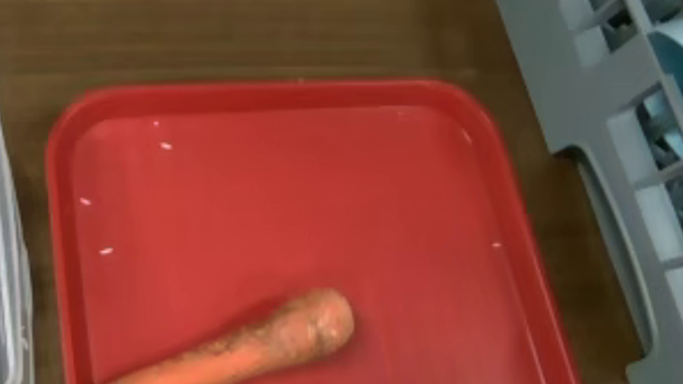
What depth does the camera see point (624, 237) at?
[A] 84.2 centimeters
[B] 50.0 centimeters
B
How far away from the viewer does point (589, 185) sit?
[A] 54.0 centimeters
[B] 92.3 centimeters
A
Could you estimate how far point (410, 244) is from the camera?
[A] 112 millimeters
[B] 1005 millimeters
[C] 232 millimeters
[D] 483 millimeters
D
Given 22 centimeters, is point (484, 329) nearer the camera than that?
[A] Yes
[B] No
B
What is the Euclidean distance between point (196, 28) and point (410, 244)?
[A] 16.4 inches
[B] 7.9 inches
B
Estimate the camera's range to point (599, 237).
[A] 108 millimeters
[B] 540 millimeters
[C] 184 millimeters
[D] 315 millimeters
B
